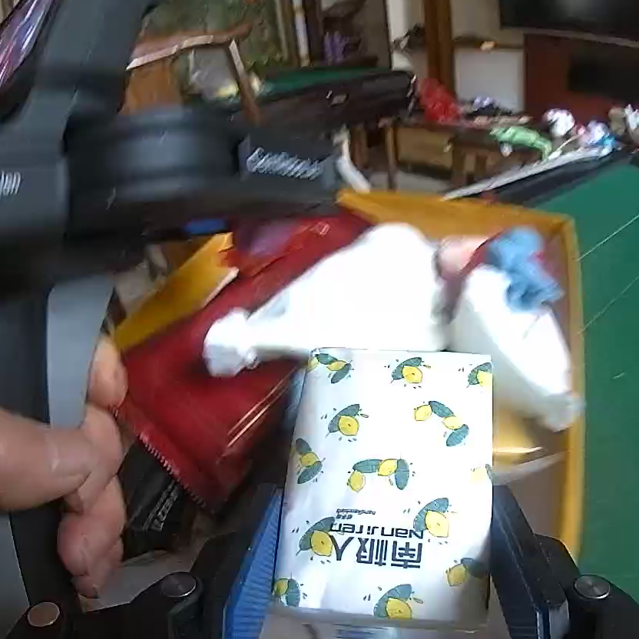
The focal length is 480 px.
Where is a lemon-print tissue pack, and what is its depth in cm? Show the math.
Location: (385, 521)
Edges: (286, 481), (491, 492)
Size in the image = √((491 - 286)² + (492 - 481)²) = 205 px
Actual size ≈ 4.7 cm
Depth = focal length × actual size / size in the image = 480 × 4.7 / 205 = 11.0 cm
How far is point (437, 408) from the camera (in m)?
0.114
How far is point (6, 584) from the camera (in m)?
0.076
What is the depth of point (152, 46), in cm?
52.8
